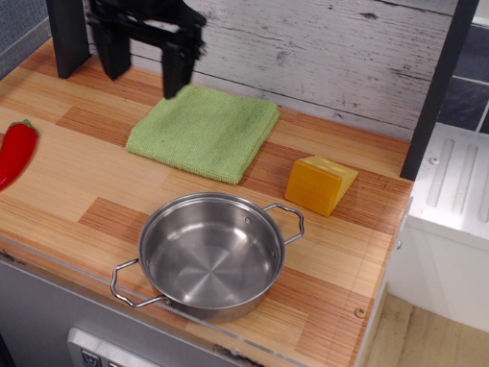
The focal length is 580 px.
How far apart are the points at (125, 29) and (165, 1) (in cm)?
3.9
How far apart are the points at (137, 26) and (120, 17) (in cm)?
2.0
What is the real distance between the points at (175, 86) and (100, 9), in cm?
8.3
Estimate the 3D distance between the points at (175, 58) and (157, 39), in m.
0.024
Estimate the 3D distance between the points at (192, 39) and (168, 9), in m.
0.029
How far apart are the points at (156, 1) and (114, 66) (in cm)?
7.6
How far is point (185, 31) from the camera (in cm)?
41.4
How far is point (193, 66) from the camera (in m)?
0.443
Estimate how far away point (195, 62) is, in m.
0.440
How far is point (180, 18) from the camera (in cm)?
40.5
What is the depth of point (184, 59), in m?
0.421
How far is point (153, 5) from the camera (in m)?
0.408
